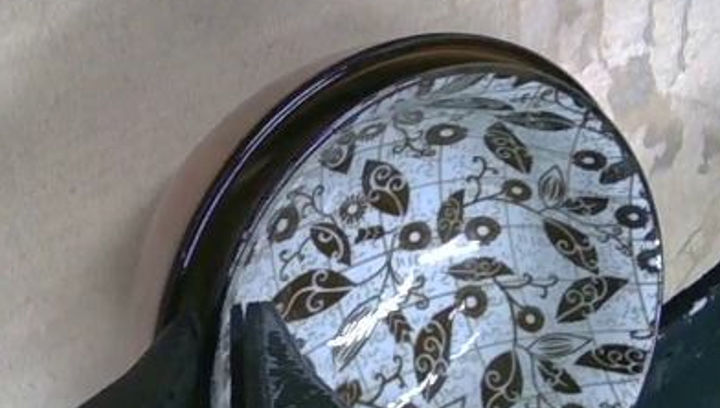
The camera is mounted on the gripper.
How far off is the spot at pixel (101,195) from whoever took this picture?
(A) 19.1 cm
(B) 32.2 cm
(C) 54.4 cm
Answer: (A)
From the camera, how far is the spot at pixel (553,311)?
(A) 30.9 cm
(B) 20.6 cm
Answer: (B)
Would the spot at pixel (17,179) be more than 9 cm from the camera in this shot?
(A) No
(B) Yes
Answer: (B)
